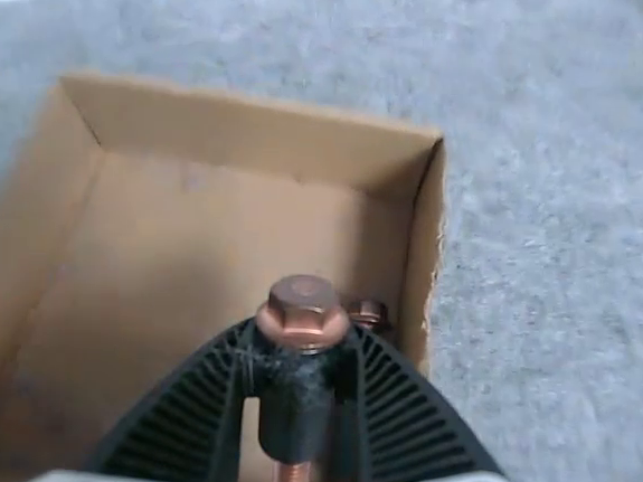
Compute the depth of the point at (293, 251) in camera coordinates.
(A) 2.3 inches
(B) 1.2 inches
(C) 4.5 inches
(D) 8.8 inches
D
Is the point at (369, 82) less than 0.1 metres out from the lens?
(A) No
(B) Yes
A
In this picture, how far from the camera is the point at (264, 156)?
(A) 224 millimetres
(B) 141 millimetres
A
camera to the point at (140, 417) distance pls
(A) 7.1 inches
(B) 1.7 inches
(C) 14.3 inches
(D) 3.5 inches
D
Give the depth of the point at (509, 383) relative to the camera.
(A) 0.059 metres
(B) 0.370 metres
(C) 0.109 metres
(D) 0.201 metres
D
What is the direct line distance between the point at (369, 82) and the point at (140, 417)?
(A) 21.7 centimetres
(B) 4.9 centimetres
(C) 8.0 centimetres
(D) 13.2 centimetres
A
